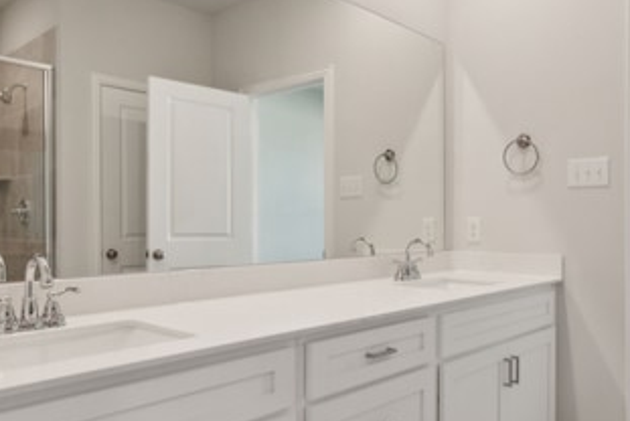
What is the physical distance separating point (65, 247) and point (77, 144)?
0.28 meters

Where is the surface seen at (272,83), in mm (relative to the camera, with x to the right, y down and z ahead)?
(-154, -452, 2040)

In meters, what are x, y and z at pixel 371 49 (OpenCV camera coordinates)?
(0.24, -0.69, 2.43)

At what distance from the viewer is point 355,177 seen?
239 cm

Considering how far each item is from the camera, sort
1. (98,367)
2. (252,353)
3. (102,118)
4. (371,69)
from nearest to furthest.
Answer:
(98,367), (252,353), (102,118), (371,69)

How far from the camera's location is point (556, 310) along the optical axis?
7.85ft

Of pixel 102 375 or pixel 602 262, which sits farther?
pixel 602 262

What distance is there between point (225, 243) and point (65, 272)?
0.53m

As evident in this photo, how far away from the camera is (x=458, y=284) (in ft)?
7.45

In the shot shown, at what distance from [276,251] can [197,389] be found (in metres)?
0.99

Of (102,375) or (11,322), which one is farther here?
(11,322)

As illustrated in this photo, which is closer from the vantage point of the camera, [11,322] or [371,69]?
[11,322]

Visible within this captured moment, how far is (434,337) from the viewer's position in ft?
5.47

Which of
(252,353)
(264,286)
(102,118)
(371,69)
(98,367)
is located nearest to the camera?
(98,367)

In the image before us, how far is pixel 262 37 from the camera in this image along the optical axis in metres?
1.98

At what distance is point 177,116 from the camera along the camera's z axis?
1.76 m

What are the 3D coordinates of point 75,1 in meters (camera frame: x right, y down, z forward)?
(-0.65, -0.57, 1.55)

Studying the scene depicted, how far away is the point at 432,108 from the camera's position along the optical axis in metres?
2.76

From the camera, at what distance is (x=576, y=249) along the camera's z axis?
2357mm

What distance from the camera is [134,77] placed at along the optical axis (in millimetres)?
1658

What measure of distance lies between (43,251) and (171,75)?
2.15 feet

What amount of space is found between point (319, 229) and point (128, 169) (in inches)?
32.5

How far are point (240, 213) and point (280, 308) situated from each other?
47 centimetres
